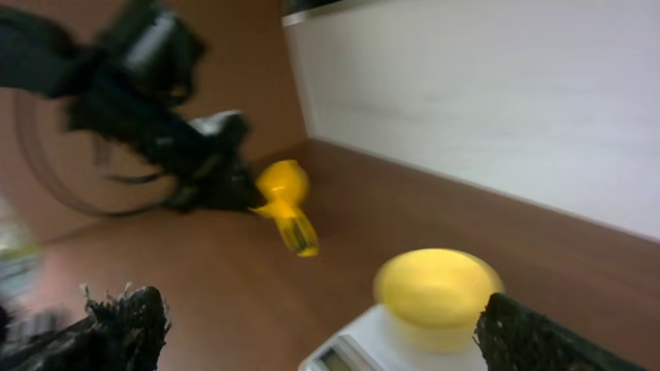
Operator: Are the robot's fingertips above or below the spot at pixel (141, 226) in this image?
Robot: In the image, the robot's fingertips are below the spot at pixel (141, 226).
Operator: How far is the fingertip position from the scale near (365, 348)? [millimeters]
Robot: The scale near (365, 348) sits 308 mm from the gripper's fingertips.
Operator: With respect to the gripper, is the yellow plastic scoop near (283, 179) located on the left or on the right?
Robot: To grasp the yellow plastic scoop near (283, 179), the jaws have to slide left.
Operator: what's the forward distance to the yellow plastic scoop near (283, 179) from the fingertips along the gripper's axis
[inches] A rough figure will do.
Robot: Depth-wise, along the approach, the yellow plastic scoop near (283, 179) lies in front of the fingers by 10 in.
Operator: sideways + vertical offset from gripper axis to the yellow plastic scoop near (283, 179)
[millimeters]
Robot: The sideways and vertical offset from the gripper's axis to the yellow plastic scoop near (283, 179) is 49 mm left and 73 mm down.
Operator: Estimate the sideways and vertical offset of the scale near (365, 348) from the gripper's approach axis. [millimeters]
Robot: The alignment correction needed for the scale near (365, 348) in gripper coordinates is 41 mm right and 242 mm down.
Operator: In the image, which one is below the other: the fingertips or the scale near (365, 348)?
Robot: In the image, the scale near (365, 348) is below the fingertips.
